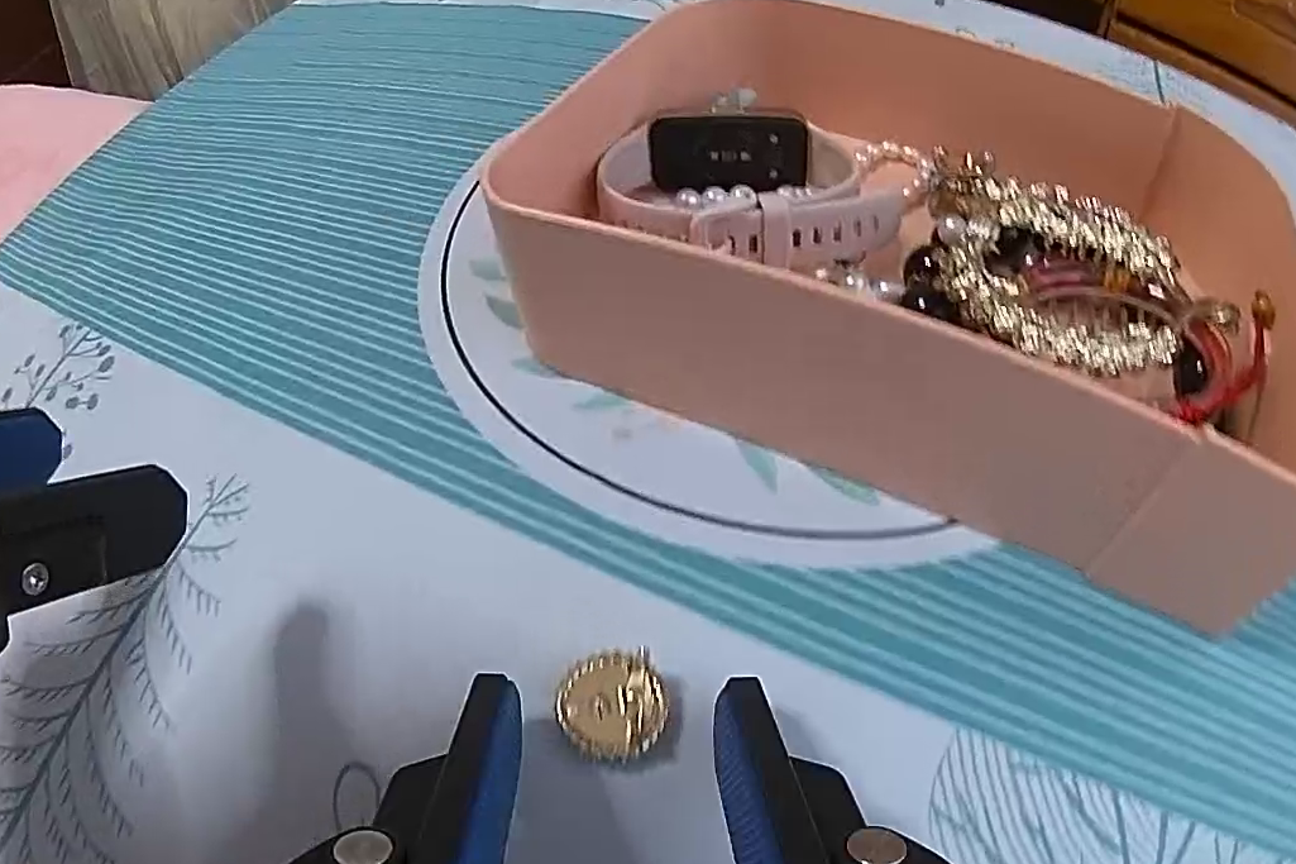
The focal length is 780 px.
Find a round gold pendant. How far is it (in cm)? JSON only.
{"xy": [612, 703], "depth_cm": 12.9}
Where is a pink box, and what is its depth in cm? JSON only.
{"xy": [1187, 520], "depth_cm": 10.8}
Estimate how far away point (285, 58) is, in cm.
30.5
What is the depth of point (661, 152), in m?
0.193
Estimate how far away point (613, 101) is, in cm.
17.4
